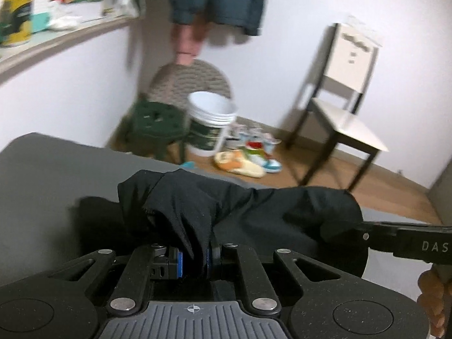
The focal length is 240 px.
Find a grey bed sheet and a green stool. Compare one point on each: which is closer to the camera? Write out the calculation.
Grey bed sheet: at (6, 230), depth ≈ 22.3 cm
Green stool: at (158, 123), depth ≈ 93.5 cm
Depths: 22.3 < 93.5
Answer: grey bed sheet
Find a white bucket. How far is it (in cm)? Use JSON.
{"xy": [212, 112], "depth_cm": 112.7}
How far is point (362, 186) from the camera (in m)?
1.42
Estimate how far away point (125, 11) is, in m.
0.66
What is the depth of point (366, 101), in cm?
128.4
